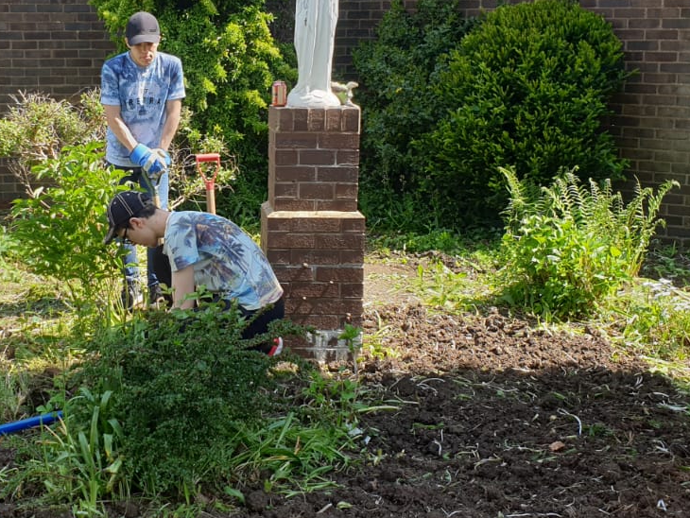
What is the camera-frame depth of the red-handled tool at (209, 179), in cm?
613.9
